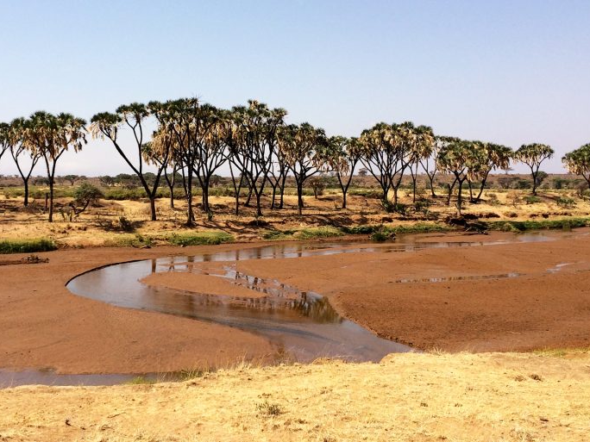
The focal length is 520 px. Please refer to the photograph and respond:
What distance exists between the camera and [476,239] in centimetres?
5076

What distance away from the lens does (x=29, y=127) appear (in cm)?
4659

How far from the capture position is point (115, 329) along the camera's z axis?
17.6 m

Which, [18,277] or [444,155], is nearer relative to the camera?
[18,277]

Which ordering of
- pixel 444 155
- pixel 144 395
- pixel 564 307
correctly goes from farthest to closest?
pixel 444 155 → pixel 564 307 → pixel 144 395

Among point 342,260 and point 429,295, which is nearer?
point 429,295

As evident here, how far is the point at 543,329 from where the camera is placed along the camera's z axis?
63.4ft

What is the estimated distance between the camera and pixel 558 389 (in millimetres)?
11777

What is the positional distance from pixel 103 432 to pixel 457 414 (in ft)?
21.1

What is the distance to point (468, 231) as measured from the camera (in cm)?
5721

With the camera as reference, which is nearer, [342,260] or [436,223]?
[342,260]

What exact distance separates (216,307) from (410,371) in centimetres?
1080

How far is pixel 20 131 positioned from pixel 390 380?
49743 millimetres

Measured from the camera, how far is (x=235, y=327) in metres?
18.6

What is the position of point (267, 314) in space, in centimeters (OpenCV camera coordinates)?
(-111, 375, 2081)

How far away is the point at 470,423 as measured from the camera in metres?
9.64

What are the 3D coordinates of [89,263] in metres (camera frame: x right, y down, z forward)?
(-13.24, 2.72, 32.43)

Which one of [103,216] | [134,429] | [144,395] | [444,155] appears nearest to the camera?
[134,429]

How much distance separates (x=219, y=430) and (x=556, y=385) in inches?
301

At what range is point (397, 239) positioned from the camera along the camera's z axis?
167ft

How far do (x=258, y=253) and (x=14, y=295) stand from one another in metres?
20.2

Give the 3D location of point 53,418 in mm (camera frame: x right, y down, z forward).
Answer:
(-4490, 3686, 9323)

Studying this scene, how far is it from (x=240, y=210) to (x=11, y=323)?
45114 millimetres
